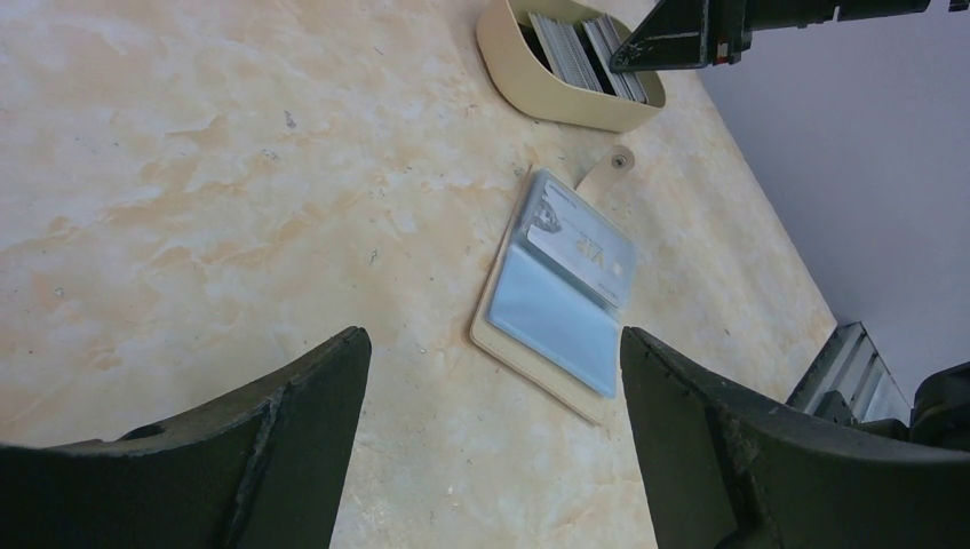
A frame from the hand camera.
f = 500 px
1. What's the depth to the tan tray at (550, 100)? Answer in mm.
361 mm.
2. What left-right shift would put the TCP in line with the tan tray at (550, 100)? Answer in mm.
Looks like 42 mm to the right.
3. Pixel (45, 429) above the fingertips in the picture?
No.
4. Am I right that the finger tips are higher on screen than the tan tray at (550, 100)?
No.
